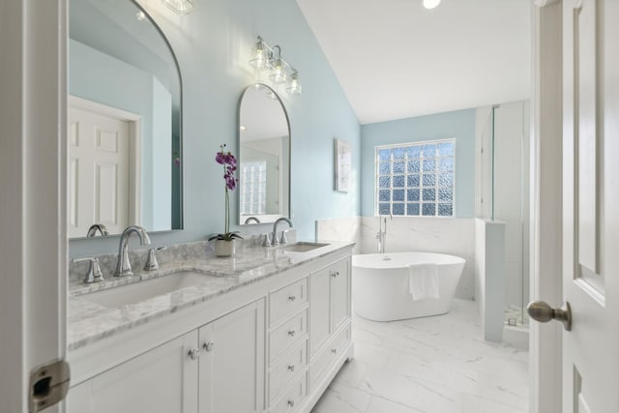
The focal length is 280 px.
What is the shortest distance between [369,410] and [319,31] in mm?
3197

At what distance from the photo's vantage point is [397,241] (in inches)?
160

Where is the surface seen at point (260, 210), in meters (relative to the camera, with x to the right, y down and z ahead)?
(-0.37, 0.03, 2.17)

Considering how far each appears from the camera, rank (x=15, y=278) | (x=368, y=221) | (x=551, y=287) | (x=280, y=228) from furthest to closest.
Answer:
(x=368, y=221) > (x=280, y=228) > (x=551, y=287) > (x=15, y=278)

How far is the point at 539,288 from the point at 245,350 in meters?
1.13

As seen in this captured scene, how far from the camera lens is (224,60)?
1.84 meters

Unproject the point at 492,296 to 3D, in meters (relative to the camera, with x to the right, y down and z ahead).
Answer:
(1.60, 0.79, 2.49)

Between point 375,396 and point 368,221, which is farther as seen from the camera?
point 368,221

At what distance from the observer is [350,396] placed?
1.81 m

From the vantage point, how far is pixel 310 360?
1653 mm

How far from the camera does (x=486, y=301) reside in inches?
99.7

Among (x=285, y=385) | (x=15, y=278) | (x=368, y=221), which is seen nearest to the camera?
(x=15, y=278)

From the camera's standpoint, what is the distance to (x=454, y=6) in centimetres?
236

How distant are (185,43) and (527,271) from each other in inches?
125

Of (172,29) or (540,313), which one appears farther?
(172,29)

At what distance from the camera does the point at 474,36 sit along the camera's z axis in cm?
259

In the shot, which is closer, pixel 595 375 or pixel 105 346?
pixel 595 375

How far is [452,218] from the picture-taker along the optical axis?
3756 millimetres

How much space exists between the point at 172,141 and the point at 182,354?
106 centimetres

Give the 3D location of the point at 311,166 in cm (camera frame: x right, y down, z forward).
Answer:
(2, -41, 292)

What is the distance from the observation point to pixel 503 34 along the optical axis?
2533 millimetres

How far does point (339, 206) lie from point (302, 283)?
83.8 inches

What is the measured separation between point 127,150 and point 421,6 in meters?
2.53
